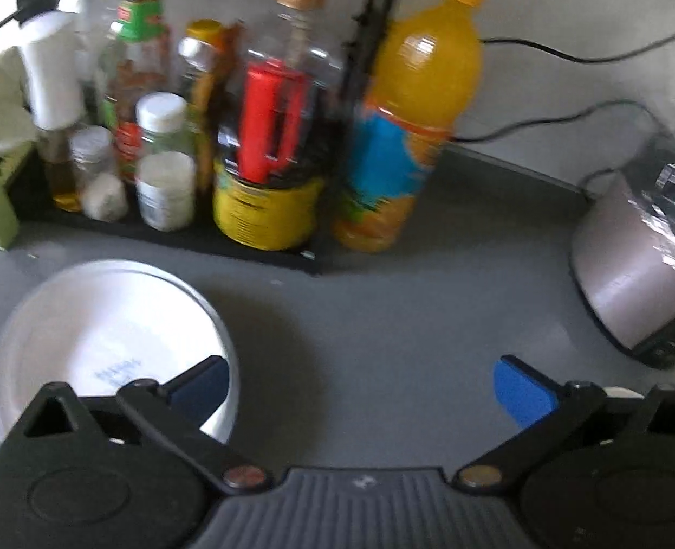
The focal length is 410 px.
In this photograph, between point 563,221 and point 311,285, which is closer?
point 311,285

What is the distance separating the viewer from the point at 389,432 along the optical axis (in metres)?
0.338

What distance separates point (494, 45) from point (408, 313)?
1.106 feet

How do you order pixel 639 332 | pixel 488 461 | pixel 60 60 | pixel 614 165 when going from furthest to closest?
pixel 614 165 → pixel 639 332 → pixel 60 60 → pixel 488 461

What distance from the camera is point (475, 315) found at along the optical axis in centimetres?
43.5

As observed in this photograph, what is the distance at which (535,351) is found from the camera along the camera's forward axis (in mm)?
423

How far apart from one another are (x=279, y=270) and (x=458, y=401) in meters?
0.222

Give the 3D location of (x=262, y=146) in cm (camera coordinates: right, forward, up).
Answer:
(-5.9, 29.7, 9.8)

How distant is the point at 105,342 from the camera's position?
313 mm

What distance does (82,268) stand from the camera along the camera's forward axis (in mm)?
303

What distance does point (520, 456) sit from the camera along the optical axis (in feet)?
0.211

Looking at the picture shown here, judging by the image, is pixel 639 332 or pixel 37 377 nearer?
pixel 37 377

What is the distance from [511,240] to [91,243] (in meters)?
0.528

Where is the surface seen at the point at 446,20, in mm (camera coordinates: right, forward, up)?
(80, 253, 191)

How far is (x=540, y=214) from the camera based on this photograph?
57.5 cm

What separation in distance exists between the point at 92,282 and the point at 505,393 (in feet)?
1.093

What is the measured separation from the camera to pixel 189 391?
107 mm

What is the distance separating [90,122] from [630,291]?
0.626 m

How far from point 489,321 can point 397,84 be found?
28.0 centimetres

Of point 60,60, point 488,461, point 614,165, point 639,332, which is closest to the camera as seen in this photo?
point 488,461

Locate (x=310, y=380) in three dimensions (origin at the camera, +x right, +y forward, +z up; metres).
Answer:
(-0.024, 0.352, -0.094)

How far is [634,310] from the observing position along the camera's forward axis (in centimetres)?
39.4

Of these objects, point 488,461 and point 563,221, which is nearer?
point 488,461
